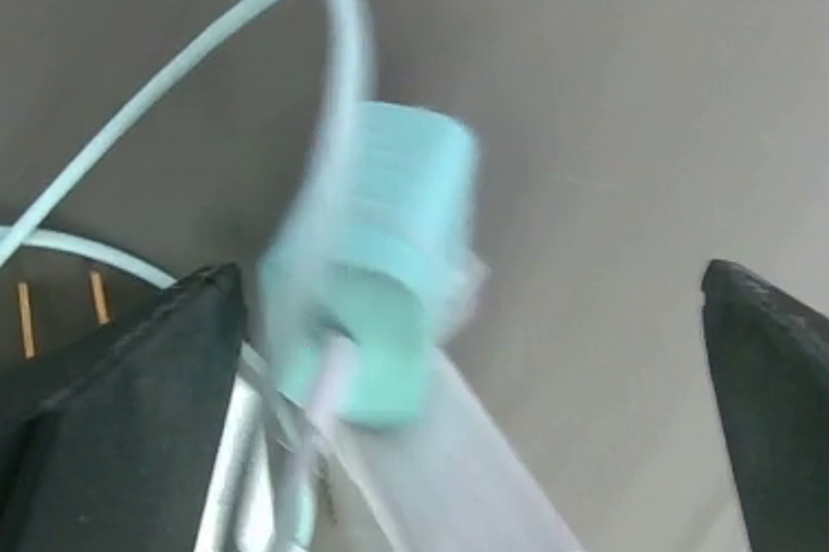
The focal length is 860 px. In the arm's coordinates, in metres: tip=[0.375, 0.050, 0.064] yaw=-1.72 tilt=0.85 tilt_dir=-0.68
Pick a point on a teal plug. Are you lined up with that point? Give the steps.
Teal plug: pixel (388, 260)
Spot straight below the gripper: (371, 232)
Offset right in the image ≈ -0.022 m
Offset up in the image ≈ 0.010 m, ignoring height (the point only appears below the landing spot because of the viewpoint)
Image right, in the arm's axes = (cos(yaw), sin(yaw)) = (cos(-1.72), sin(-1.72)) = (-0.149, -0.989)
Image up, in the arm's axes = (-sin(yaw), cos(yaw)) = (0.989, -0.149)
Move = offset right * image right + offset up * image up = -0.022 * (-0.149, -0.989) + 0.010 * (0.989, -0.149) = (0.013, 0.020) m
New position = tip + move = (0.375, 0.050) + (0.013, 0.020) = (0.388, 0.070) m
Distance to move = sqrt(0.013^2 + 0.020^2) = 0.024 m
Lined up (within 0.02 m)? 0.024 >= 0.02, so no
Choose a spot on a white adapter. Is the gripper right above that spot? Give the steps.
White adapter: pixel (487, 535)
Spot straight below the gripper: (371, 232)
Offset right in the image ≈ -0.006 m, ignoring height (the point only appears right of the landing spot because of the viewpoint)
Offset up in the image ≈ -0.037 m
Image right, in the arm's axes = (cos(yaw), sin(yaw)) = (cos(-1.72), sin(-1.72)) = (-0.149, -0.989)
Image up, in the arm's axes = (-sin(yaw), cos(yaw)) = (0.989, -0.149)
Move = offset right * image right + offset up * image up = -0.006 * (-0.149, -0.989) + (-0.037) * (0.989, -0.149) = (-0.036, 0.011) m
New position = tip + move = (0.375, 0.050) + (-0.036, 0.011) = (0.339, 0.061) m
Distance to move = sqrt((-0.036)^2 + 0.011^2) = 0.038 m
Lined up (within 0.02 m)? 0.038 >= 0.02, so no
